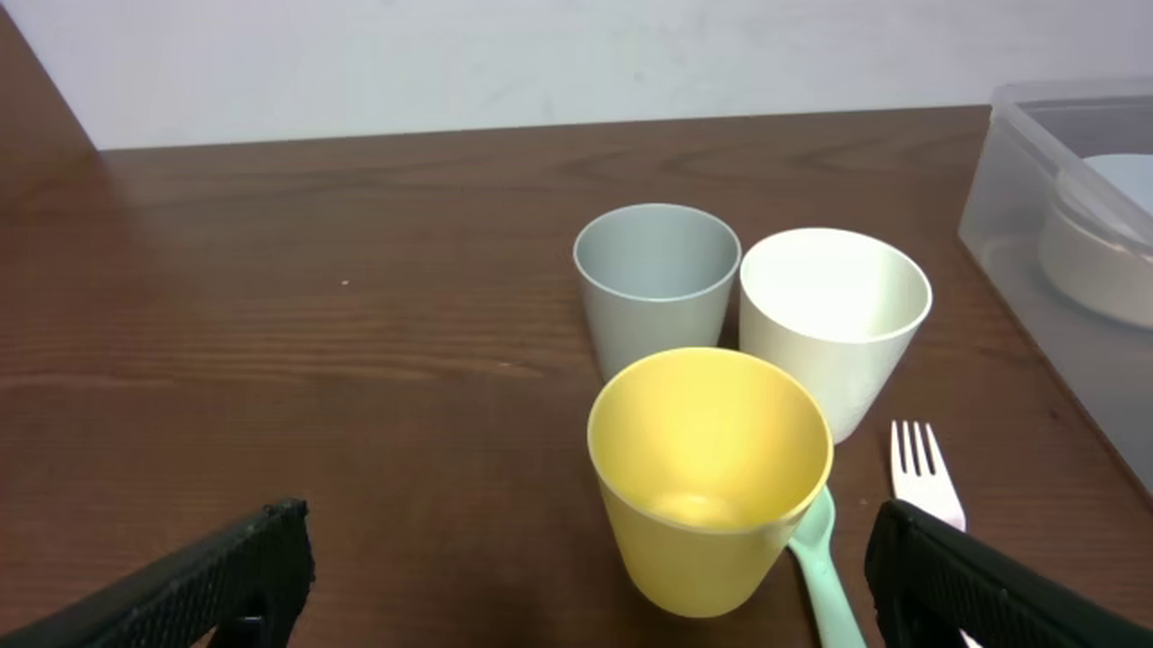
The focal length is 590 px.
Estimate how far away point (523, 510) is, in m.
0.264
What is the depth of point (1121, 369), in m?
0.263
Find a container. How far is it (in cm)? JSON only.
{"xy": [1058, 209], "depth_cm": 29.2}
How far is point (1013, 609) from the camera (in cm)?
6.2
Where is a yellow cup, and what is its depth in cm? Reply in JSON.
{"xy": [710, 441], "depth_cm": 23.8}
